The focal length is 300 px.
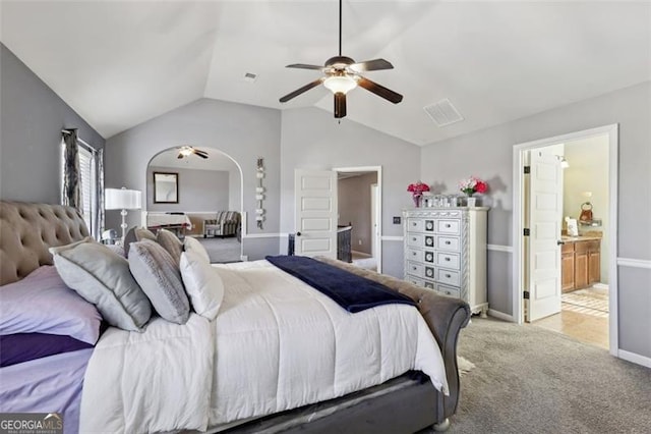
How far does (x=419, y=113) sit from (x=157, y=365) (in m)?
4.25

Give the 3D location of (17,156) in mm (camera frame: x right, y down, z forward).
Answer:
(-2111, -415, 2084)

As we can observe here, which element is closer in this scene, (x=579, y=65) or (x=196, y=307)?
(x=196, y=307)

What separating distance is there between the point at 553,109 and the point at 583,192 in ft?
10.5

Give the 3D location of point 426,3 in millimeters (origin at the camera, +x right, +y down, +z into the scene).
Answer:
(885, -1863, 2656)

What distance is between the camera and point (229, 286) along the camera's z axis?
2121 millimetres

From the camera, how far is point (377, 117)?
4863 mm

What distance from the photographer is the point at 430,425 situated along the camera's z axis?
1.84 meters

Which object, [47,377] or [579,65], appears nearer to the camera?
[47,377]

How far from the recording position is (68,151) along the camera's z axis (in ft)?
9.16

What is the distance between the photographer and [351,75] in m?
2.53

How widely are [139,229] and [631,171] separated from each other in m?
4.28

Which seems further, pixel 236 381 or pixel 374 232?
pixel 374 232

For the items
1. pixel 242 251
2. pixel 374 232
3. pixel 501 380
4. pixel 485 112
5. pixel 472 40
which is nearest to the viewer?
pixel 501 380

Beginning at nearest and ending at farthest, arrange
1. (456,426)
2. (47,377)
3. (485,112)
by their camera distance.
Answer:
(47,377) → (456,426) → (485,112)

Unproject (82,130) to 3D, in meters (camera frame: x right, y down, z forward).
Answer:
(-2.69, -0.95, 3.37)

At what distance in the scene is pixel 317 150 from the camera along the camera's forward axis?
5.33 metres

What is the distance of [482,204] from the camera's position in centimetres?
413

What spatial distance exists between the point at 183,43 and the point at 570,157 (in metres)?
6.51

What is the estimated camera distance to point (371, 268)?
22.7 feet

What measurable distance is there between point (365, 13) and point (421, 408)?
10.4 feet

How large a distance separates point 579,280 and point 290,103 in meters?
5.67

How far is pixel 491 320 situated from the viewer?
381cm
